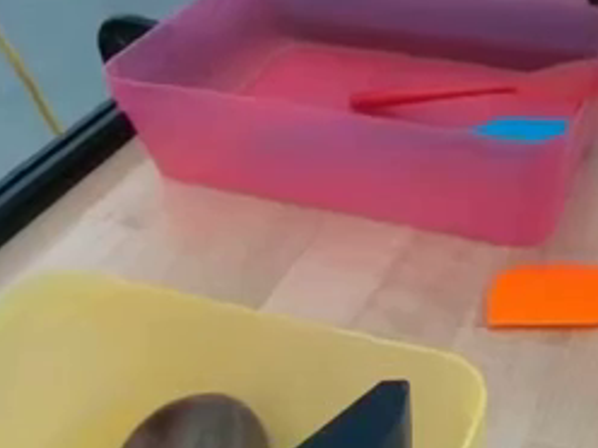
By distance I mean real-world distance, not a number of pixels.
- How much distance lies between the spot at (256, 437) and the spot at (242, 343), point to point? No need to be exact.
- about 4 cm
- Need depth of the spot at (3, 355) from the camera. No need to be exact.
- about 30 cm
- Between the spot at (577, 133) and the spot at (572, 273), how far is it? No need to be exact.
- about 7 cm
- I need to know if the spot at (577, 133) is closer than 70 cm to the camera.
- yep
- How far away does the spot at (242, 343) sit from the point where this was shot? No need to be exact.
- about 29 cm
- Is it the spot at (256, 437) or the spot at (210, 227) that's closer to the camera?
- the spot at (256, 437)
- What distance separates the spot at (543, 326) from the camera? No need to be exact.
- about 33 cm
- The spot at (572, 273): less than 56 cm from camera?
- yep
